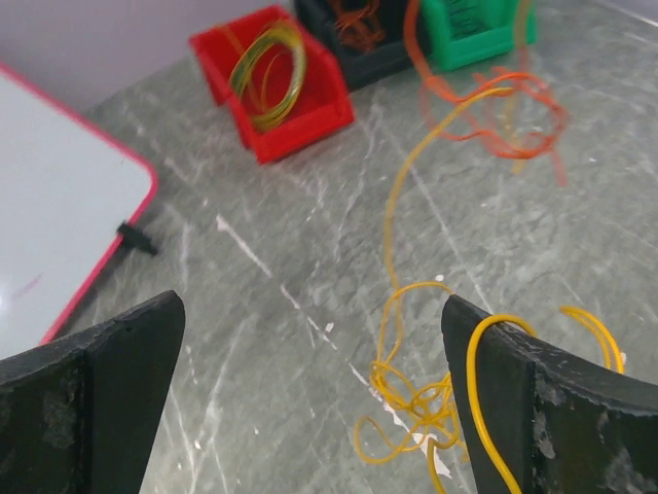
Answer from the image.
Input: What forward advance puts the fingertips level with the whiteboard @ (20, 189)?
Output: about 8 inches
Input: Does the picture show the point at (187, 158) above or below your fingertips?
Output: above
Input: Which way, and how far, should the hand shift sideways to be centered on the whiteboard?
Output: 11 inches left
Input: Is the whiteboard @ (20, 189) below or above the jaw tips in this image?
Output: above
